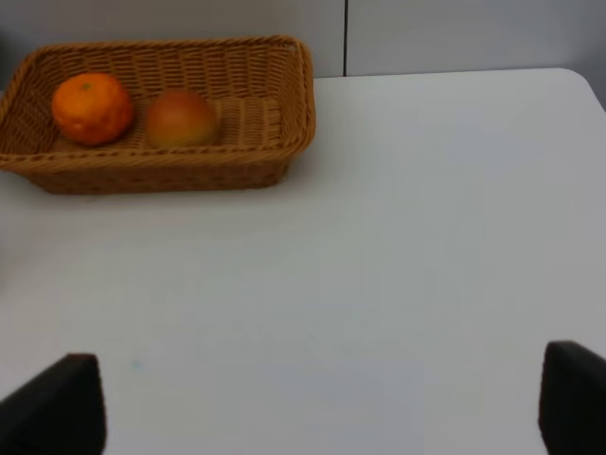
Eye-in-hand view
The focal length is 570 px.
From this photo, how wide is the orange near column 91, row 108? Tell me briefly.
Roughly 2.8 inches.
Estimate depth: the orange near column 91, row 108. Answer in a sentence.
That's 20.5 inches.
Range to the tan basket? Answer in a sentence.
It's about 23.4 inches away.
